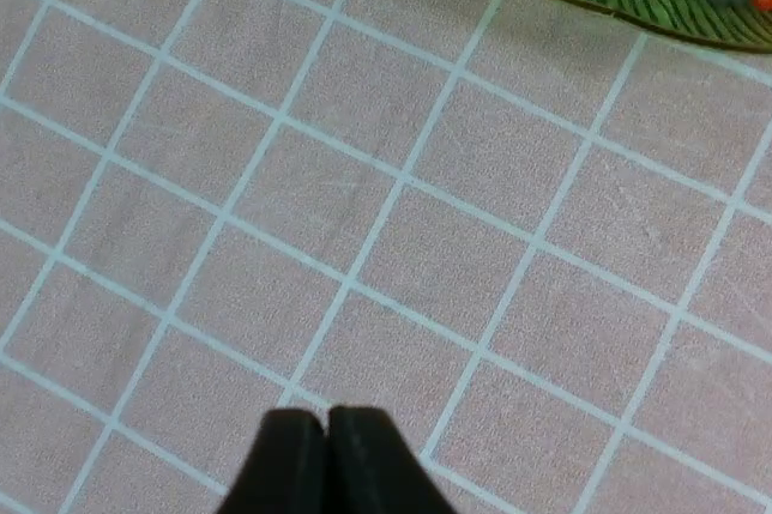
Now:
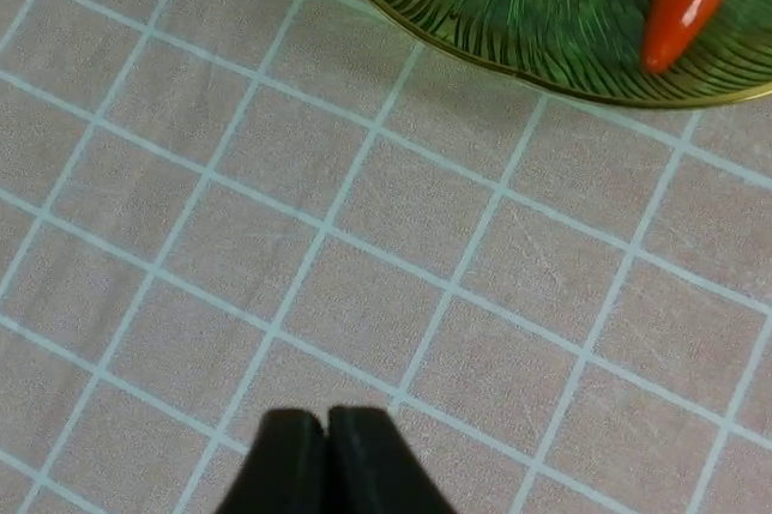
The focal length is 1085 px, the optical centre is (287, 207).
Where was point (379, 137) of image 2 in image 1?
[461, 80]
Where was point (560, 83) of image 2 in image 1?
[661, 23]
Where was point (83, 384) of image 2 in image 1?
[152, 329]
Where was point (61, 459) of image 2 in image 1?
[132, 404]
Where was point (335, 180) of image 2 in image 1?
[414, 123]
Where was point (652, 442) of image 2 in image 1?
[747, 406]
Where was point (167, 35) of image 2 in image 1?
out of view
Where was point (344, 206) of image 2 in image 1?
[423, 154]
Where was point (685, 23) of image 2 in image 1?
out of view
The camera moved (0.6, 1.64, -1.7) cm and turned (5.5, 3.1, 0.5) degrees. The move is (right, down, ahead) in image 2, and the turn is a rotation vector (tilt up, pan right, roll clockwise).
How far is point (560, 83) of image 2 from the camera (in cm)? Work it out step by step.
Match in image 1: (661, 23)
Lens distortion: small
With the camera's turn undone = (661, 23) rotated by (-5.5, -3.1, -0.5) degrees = (591, 128)
Parallax in y = 128 - 83 = 45 px
Pixels from centre = 128 - 207 = -79 px
Depth = (focal length · move down - pixels from centre · move ahead) / parallax = (1085 · 1.64 - (-79) · (-1.7)) / 45 = (1779.4 - 134.3) / 45 = 1645.1 / 45 = 36.6 cm
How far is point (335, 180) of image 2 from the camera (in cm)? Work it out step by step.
Match in image 1: (414, 123)
Lens distortion: small
With the camera's turn undone = (414, 123) rotated by (-5.5, -3.1, -0.5) degrees = (354, 227)
Parallax in y = 227 - 180 = 47 px
Pixels from centre = 227 - 207 = 20 px
Depth = (focal length · move down - pixels from centre · move ahead) / parallax = (1085 · 1.64 - 20 · (-1.7)) / 47 = (1779.4 - (-34)) / 47 = 1813.4 / 47 = 38.6 cm
